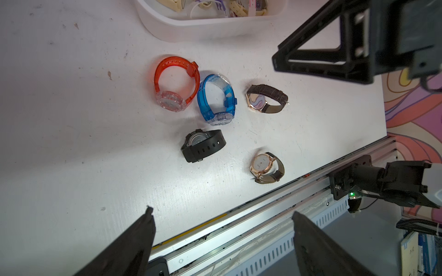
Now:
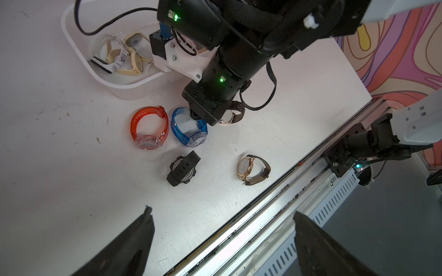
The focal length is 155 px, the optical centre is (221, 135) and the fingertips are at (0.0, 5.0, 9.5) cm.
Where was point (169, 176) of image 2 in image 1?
[187, 150]
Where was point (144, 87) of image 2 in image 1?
[183, 30]
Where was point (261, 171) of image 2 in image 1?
[272, 172]
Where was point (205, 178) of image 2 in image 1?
[218, 161]
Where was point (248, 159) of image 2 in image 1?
[267, 157]
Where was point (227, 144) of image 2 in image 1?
[249, 133]
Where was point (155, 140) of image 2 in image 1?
[181, 102]
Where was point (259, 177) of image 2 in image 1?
[270, 178]
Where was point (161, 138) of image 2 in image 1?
[187, 102]
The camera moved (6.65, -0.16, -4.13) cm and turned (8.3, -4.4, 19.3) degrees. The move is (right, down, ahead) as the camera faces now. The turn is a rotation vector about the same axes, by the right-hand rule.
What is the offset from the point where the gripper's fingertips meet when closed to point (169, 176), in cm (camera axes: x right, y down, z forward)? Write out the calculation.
Match in image 1: (187, 150)
Lens distortion: small
Corrected for the turn = (187, 150) rotated by (-8.3, 4.4, -19.3) degrees = (209, 181)
Parallax in x = 209 − 169 = 40 px
Pixels from centre = 209 − 221 = -12 px
Depth = (focal length × move right − pixels from centre × move ahead) ÷ parallax = (155 × 6.65 − (-12) × (-4.13)) ÷ 40 = (1030.75 − 49.56) ÷ 40 = 981.19 ÷ 40 = 24.5 cm
Right of the camera ≈ -8.2 cm
Down from the camera ≈ 6.0 cm
From the fingertips = (right, down, depth) − fingertips = (-8.2, 6.0, 24.5) − (0.0, 5.0, 9.5) = (-8.2, 1.0, 15.0) cm
Between the fingers? no
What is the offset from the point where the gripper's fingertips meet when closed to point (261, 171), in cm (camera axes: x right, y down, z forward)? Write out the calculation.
Match in image 1: (272, 172)
Lens distortion: small
Corrected for the turn = (272, 172) rotated by (-8.3, 4.4, -19.3) degrees = (302, 175)
Parallax in x = 302 − 261 = 41 px
Pixels from centre = 302 − 221 = 81 px
Depth = (focal length × move right − pixels from centre × move ahead) ÷ parallax = (155 × 6.65 − 81 × (-4.13)) ÷ 41 = (1030.75 − (-334.53)) ÷ 41 = 1365.28 ÷ 41 = 33.3 cm
Right of the camera ≈ 8.6 cm
Down from the camera ≈ 7.3 cm
From the fingertips = (right, down, depth) − fingertips = (8.6, 7.3, 33.3) − (0.0, 5.0, 9.5) = (8.6, 2.3, 23.8) cm
Between the fingers? no
